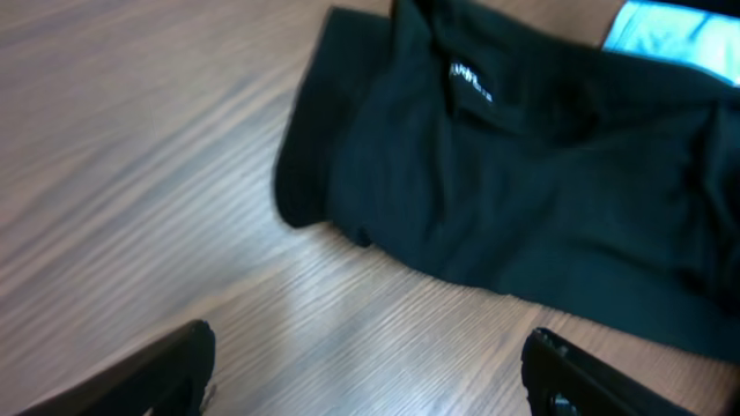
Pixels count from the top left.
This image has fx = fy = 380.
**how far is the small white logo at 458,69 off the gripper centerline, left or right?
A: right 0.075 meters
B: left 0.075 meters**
A: right 0.075 meters

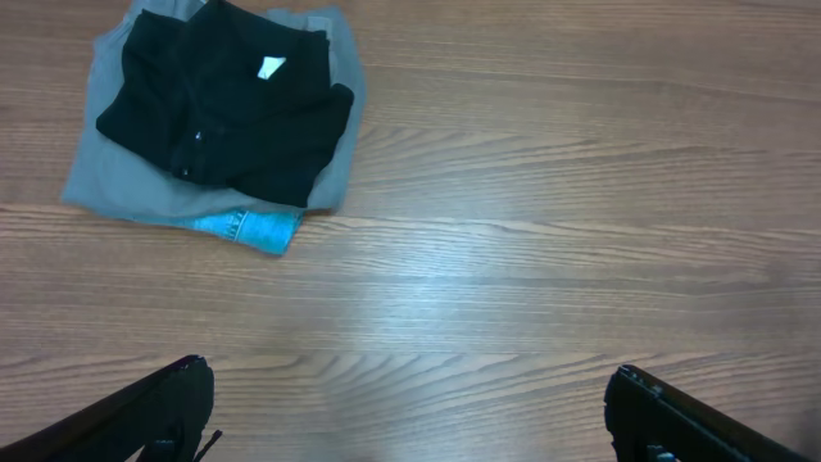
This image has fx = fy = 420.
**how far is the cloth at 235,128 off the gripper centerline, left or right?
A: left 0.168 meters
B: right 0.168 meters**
A: left 0.168 meters

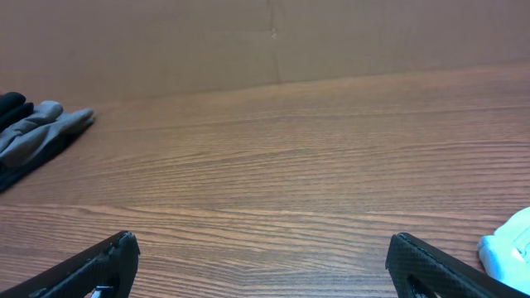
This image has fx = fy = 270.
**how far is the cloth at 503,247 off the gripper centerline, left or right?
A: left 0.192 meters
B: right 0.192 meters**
B: right 0.192 meters

